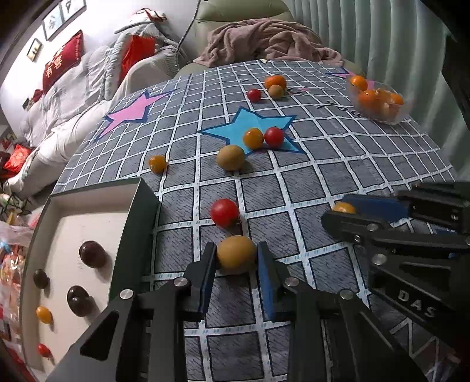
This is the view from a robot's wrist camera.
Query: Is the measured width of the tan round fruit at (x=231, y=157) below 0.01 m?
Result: no
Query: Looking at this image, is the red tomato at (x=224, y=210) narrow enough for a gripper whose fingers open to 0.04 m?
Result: yes
